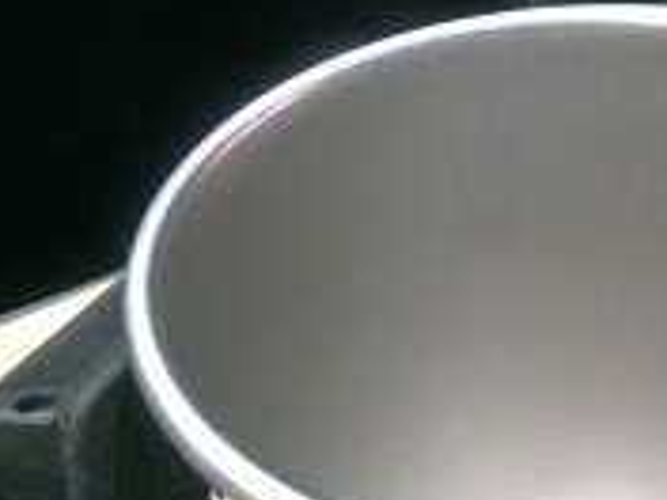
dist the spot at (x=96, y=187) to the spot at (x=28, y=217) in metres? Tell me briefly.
Close to 0.10 metres.
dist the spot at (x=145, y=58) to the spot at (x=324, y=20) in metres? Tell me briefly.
Close to 0.29 metres.
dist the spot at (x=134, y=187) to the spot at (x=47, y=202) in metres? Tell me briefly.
Close to 0.12 metres.
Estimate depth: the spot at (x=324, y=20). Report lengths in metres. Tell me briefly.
Roughly 1.36 metres from the viewpoint.
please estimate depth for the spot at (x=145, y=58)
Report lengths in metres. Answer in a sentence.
It's about 1.24 metres away.
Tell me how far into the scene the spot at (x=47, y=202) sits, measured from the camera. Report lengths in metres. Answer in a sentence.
The camera is 1.25 metres from the spot at (x=47, y=202).
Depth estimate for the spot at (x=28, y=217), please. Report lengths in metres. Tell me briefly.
1.25 metres or so.
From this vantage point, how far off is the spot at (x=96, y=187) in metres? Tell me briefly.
Looks like 1.28 metres.
